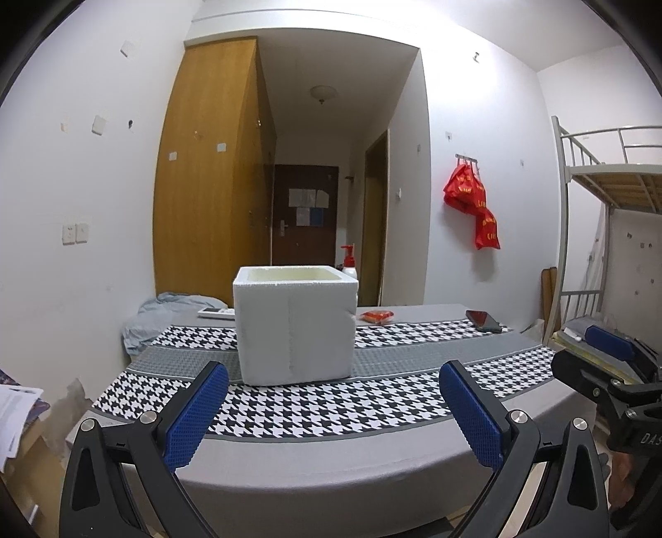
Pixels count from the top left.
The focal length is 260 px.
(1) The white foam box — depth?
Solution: 13.7 inches.
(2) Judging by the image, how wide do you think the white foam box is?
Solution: 6.8 inches.
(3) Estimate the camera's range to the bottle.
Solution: 24.2 inches.
